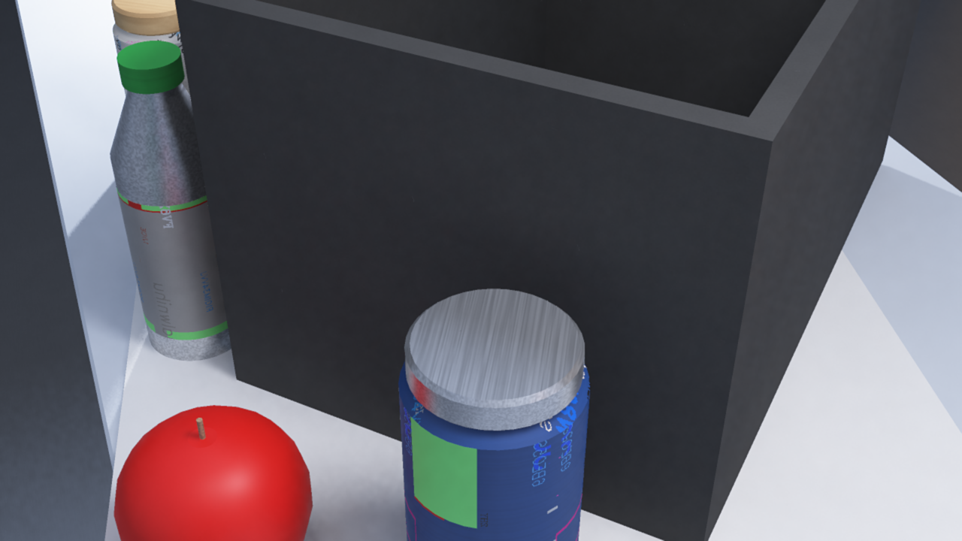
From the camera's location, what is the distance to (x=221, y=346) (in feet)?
2.17

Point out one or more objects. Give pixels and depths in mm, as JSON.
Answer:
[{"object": "jar", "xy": [494, 420], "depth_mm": 428}]

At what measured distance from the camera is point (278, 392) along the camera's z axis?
63.6 cm

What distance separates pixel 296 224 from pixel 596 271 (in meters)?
0.15

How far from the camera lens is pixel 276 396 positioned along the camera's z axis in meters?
0.64

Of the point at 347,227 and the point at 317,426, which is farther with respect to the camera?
the point at 317,426

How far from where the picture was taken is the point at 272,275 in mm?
586

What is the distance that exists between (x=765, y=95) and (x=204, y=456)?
26.5cm

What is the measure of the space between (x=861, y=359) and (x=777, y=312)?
0.13 metres

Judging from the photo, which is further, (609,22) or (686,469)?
(609,22)

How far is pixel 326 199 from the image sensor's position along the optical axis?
1.770 feet

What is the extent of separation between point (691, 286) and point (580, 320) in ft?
0.18

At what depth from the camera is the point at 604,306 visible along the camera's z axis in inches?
19.61

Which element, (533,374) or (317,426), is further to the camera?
(317,426)

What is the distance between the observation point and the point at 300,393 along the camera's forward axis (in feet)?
2.06

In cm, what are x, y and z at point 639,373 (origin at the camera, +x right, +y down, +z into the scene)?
(6.7, 4.3, 51.0)

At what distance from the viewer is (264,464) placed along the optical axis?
0.50 metres

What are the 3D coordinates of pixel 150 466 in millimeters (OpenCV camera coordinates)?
(-136, 81, 498)
